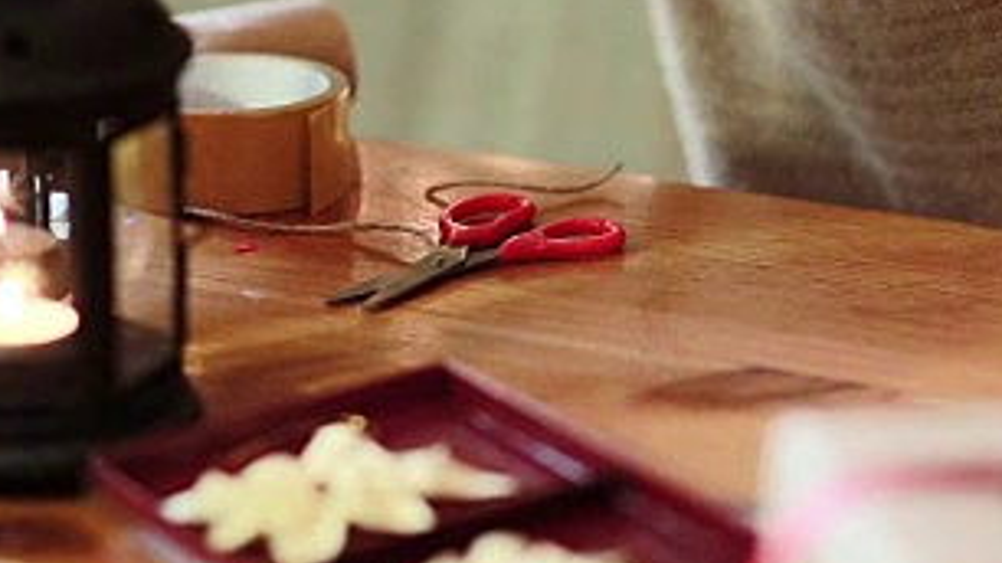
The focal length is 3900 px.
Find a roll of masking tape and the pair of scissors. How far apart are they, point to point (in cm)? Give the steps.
Roll of masking tape: pixel (266, 132), depth: about 153.2 cm
Pair of scissors: pixel (486, 247), depth: about 148.1 cm
Offset across the image: about 10.0 cm
Depth offset = 153.2 - 148.1 = 5.1 cm
Straight-line distance = sqrt(offset across the image^2 + depth offset^2) = sqrt(10.0^2 + 5.1^2) = 11.2 cm
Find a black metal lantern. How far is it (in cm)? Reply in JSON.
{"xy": [1, 171], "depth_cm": 131.4}
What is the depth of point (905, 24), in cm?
174.0
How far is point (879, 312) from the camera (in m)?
1.416
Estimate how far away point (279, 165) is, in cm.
153.7
